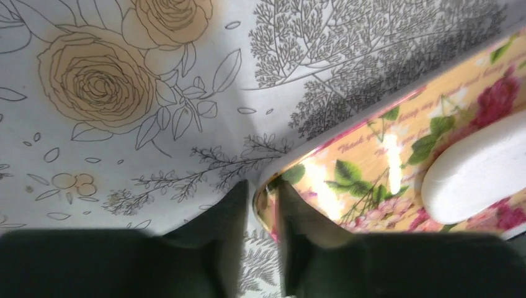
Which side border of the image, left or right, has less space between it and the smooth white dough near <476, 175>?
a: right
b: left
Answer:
a
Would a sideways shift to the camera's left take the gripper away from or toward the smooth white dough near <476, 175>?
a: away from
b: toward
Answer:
a
